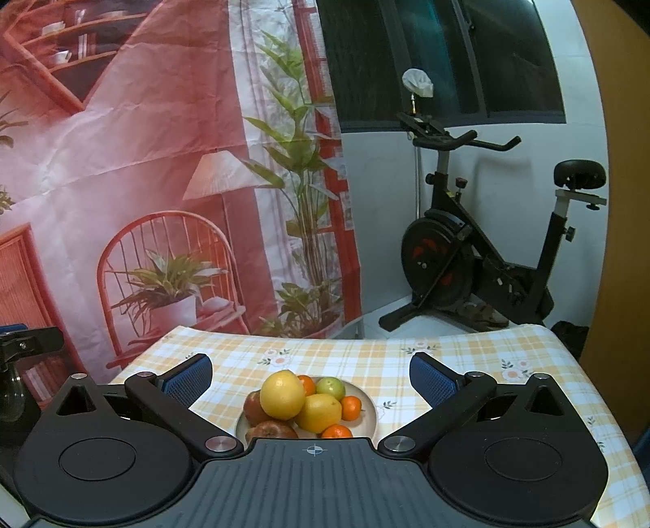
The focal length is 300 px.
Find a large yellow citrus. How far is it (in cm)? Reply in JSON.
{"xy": [280, 393], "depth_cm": 34.3}
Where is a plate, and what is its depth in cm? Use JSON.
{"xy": [364, 426], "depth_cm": 37.4}
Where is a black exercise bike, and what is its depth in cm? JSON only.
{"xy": [450, 261], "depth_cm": 126.8}
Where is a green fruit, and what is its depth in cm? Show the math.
Position in the image: (328, 386)
Edge pixels: (317, 382), (345, 392)
Size in pixels = sqrt((345 - 317)**2 + (392 - 382)**2) = 30 px
True size ~ 4.3 cm
Distance from the camera = focal length * true size / size in pixels = 300 * 4.3 / 30 = 43.0 cm
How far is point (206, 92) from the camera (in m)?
0.70
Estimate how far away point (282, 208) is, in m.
0.94
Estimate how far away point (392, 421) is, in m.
0.38
